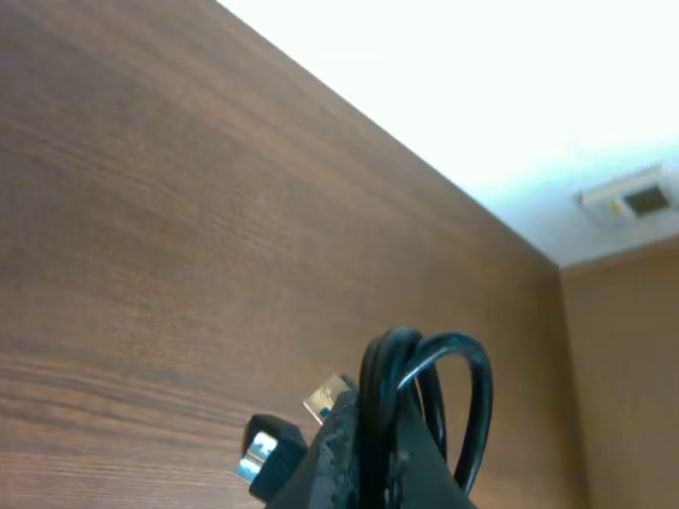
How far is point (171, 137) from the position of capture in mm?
406

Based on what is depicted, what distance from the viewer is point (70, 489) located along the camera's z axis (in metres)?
0.290

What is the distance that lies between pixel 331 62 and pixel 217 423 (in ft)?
1.338

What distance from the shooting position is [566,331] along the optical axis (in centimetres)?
86.9

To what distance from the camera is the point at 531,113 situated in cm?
57.4

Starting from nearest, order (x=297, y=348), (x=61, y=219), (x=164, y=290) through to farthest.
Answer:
(x=61, y=219) → (x=164, y=290) → (x=297, y=348)

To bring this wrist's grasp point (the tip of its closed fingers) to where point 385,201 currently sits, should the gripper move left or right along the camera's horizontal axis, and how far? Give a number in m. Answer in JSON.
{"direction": "right", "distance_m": 0.051}

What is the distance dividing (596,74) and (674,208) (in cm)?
34.7

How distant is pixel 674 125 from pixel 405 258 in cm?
39.5

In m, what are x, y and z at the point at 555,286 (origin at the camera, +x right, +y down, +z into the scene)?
(0.439, 0.065, 0.895)

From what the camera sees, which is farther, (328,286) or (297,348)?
(328,286)

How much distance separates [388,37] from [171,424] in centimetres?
43.2

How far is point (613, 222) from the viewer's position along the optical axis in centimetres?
75.8

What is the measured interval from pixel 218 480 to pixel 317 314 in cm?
16.8

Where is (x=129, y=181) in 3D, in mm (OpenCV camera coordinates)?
(-161, -56, 371)

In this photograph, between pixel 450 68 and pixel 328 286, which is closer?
pixel 328 286

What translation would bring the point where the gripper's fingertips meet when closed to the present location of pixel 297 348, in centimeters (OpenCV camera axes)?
(-4.6, 5.3, 33.6)

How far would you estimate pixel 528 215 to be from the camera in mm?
780

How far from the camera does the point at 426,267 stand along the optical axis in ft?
1.985

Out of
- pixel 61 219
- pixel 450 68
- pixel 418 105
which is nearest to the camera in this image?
pixel 61 219

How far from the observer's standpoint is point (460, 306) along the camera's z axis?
636 millimetres

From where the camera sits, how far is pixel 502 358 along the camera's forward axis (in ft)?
2.212

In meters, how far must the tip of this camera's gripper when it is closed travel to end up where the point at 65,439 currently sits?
0.278

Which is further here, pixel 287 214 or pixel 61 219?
pixel 287 214

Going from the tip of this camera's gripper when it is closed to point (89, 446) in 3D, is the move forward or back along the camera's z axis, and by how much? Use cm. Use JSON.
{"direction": "forward", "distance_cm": 20.8}

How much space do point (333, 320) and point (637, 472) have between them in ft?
2.041

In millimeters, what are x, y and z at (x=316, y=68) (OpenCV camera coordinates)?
(-26, -222, 552)
